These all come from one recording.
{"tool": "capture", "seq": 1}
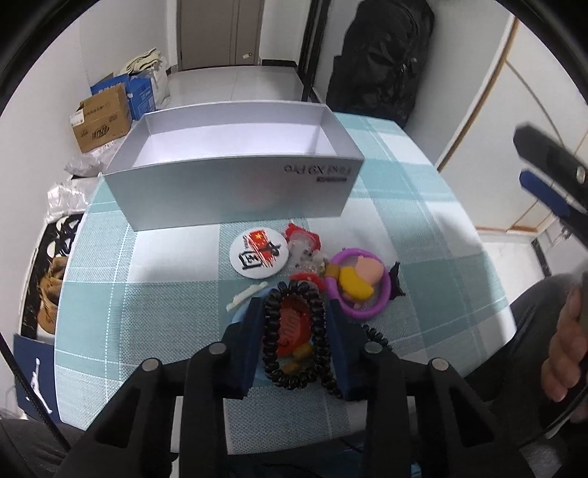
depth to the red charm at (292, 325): 0.125 metres
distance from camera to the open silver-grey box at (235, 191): 0.146 metres
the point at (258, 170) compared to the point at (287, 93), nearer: the point at (258, 170)
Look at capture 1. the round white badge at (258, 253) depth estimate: 0.155 metres
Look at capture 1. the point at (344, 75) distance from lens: 0.430 metres
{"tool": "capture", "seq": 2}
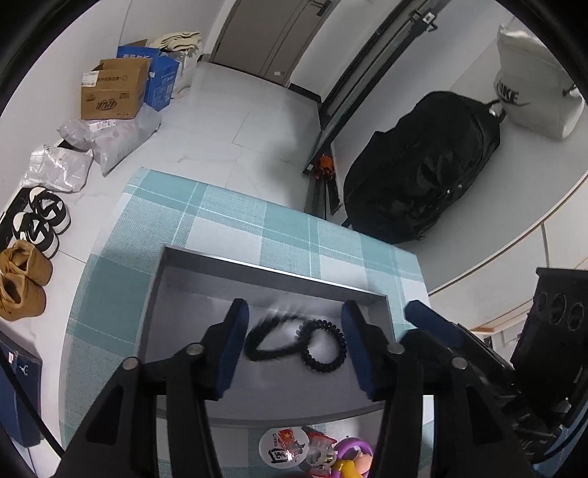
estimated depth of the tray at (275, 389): 0.157 metres
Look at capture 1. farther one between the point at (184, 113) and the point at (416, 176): the point at (416, 176)
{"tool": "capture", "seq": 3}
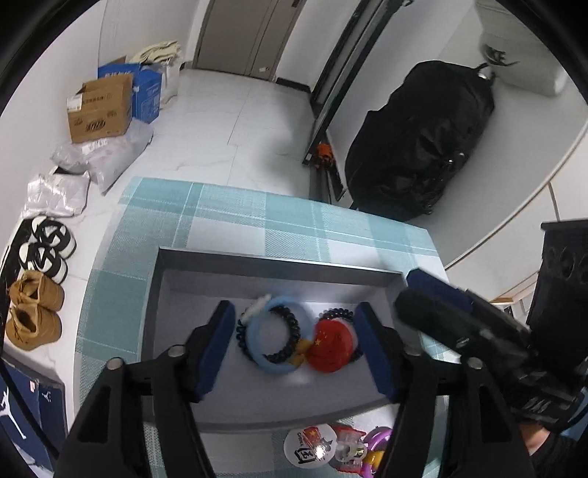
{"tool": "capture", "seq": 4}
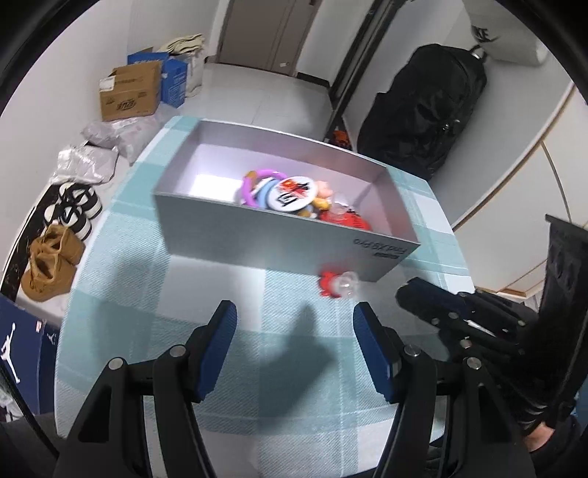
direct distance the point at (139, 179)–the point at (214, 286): 0.136 metres
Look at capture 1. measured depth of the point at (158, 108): 1.034 metres
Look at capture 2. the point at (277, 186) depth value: 0.952 metres
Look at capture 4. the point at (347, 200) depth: 0.235 metres
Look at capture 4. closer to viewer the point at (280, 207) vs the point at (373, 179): the point at (280, 207)
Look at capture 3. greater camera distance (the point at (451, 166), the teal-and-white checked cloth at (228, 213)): the point at (451, 166)
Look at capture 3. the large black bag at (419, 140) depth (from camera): 0.348 metres
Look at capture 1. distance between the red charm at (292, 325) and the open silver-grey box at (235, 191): 0.094 metres
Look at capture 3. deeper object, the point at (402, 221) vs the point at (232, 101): the point at (232, 101)
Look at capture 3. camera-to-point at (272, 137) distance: 1.131 metres
